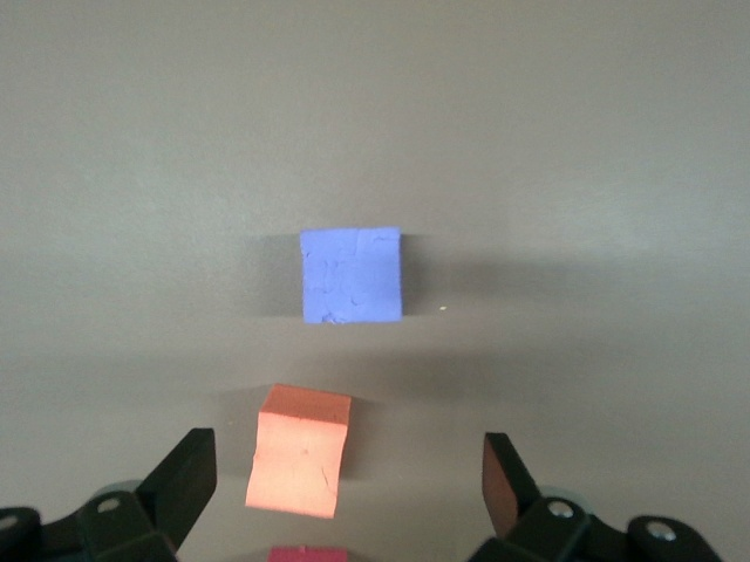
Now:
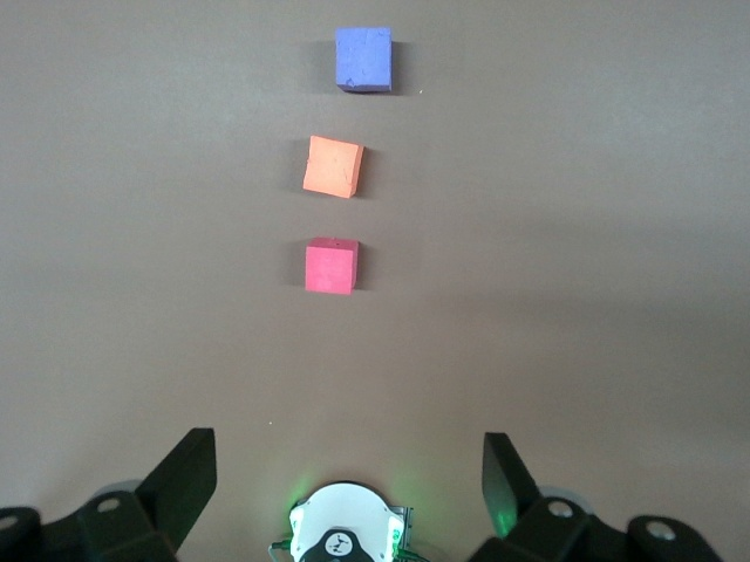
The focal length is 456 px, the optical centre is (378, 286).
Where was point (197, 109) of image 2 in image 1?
[58, 347]
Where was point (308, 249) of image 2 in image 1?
out of view
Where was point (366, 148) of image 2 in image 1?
[355, 399]
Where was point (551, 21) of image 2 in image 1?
[637, 200]
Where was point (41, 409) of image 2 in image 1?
out of view
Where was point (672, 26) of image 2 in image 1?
out of view
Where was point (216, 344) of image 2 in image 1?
out of view
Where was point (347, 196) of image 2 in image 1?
[330, 514]
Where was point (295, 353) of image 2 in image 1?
out of view
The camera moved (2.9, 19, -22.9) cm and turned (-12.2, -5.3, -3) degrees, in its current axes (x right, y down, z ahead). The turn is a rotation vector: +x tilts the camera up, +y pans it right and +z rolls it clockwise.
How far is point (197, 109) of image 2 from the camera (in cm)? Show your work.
Same point in image 1: (58, 347)
Lens distortion: small
With the camera's turn undone = (58, 347) rotated by (12.2, 5.3, 3) degrees = (118, 234)
Disparity in y = 234 - 109 = 125 px
Pixels from centre = 234 - 286 = -52 px
Depth = (focal length * move down - pixels from centre * move ahead) / disparity = (456 * 19 - (-52) * (-22.9)) / 125 = (8664 - 1190.8) / 125 = 7473.2 / 125 = 59.8 cm
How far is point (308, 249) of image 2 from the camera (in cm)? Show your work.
Same point in image 1: out of view, so can't triangulate
Estimated depth ≈ 57.3 cm
